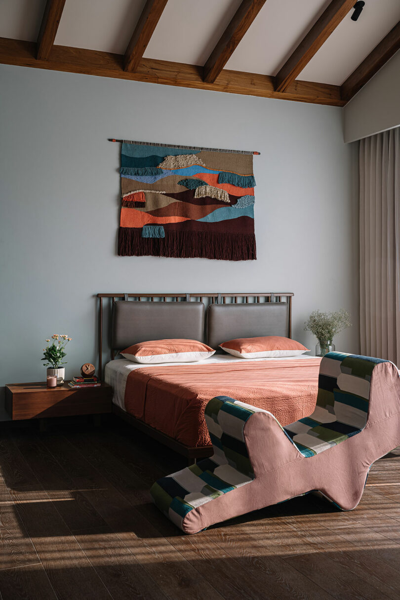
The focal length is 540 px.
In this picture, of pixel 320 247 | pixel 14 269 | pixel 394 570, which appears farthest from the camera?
pixel 320 247

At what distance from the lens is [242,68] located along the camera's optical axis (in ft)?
17.0

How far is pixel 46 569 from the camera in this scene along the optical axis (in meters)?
2.13

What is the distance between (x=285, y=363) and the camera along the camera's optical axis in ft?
14.3

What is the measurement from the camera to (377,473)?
3.27m

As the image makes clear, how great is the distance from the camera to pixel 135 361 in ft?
14.5

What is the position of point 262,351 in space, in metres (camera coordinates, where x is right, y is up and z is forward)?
(0.56, -0.46, 4.79)

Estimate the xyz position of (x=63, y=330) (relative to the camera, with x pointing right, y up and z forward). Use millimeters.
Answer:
(-1165, -262, 4625)

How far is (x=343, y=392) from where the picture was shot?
2842 millimetres

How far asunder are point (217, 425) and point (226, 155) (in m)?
3.31

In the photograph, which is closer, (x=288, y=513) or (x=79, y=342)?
(x=288, y=513)

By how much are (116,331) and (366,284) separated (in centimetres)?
275

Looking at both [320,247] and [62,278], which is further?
[320,247]

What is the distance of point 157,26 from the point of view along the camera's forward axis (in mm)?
4551

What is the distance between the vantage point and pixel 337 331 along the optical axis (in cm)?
548

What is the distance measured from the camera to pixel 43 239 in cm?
455

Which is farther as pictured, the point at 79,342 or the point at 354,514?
the point at 79,342

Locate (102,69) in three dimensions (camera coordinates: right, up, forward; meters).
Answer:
(-0.85, 2.00, 4.70)

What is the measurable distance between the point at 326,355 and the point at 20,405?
2346mm

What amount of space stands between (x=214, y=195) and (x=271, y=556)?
142 inches

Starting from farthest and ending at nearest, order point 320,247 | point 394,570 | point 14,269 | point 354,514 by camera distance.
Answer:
1. point 320,247
2. point 14,269
3. point 354,514
4. point 394,570

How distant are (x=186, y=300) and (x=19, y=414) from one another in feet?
5.98

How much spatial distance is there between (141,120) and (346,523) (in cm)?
380
